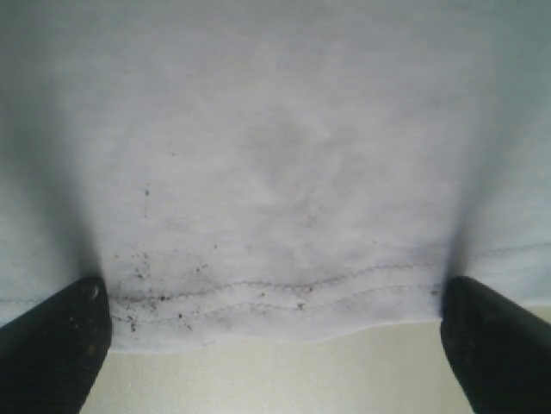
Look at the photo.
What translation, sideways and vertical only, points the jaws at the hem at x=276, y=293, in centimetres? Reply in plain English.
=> To line the gripper up with the hem at x=276, y=293, it should move 0.1 cm left and 0.5 cm up.
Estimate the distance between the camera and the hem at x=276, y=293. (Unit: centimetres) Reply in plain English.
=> The range from the camera to the hem at x=276, y=293 is 12.0 cm.
